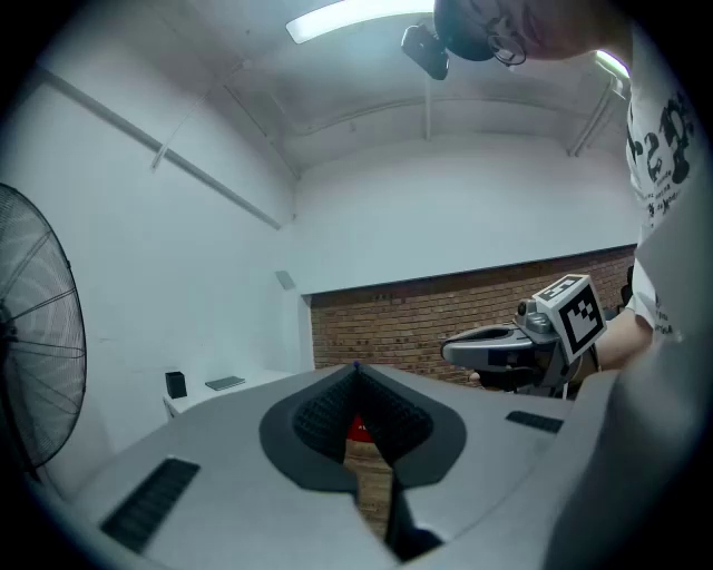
Compute the depth of point (x=294, y=234) in camera coordinates.
Options: 180 cm | 110 cm
Answer: 180 cm
What is the depth value of point (x=377, y=274)?
Options: 85 cm | 157 cm | 46 cm
Answer: 157 cm
Measure point (x=252, y=316) to point (x=428, y=167), straight line.
Options: 870 cm | 124 cm | 454 cm | 237 cm
Answer: 237 cm
